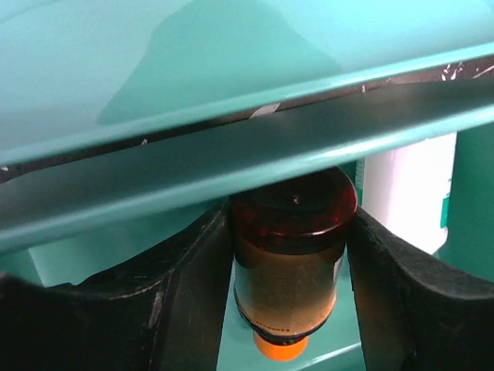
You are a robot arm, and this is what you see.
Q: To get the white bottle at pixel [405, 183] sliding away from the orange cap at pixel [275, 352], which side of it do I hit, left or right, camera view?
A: left
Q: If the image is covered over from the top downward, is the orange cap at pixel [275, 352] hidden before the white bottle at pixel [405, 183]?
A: no
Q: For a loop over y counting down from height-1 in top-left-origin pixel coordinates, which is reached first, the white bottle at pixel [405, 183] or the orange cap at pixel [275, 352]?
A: the orange cap
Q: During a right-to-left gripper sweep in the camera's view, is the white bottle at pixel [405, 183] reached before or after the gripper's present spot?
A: before
